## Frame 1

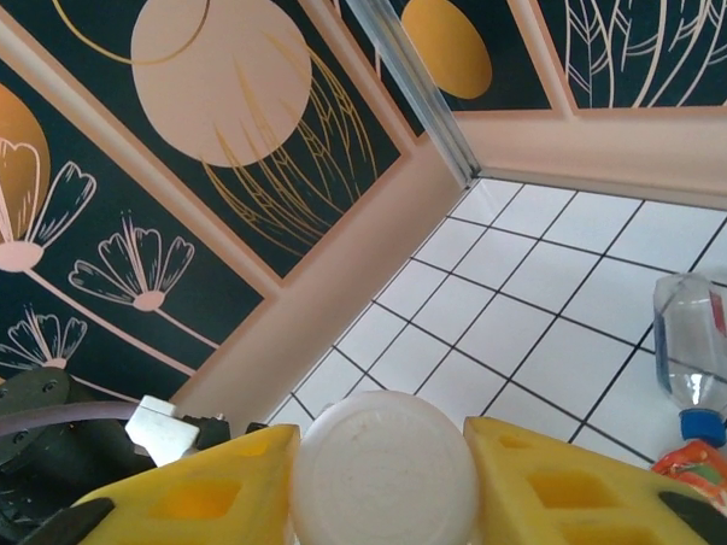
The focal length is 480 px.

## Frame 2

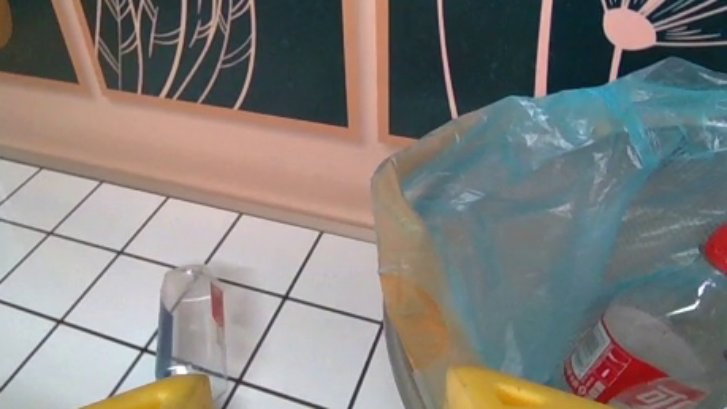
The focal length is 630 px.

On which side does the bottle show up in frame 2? Right
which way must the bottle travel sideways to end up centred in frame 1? Left
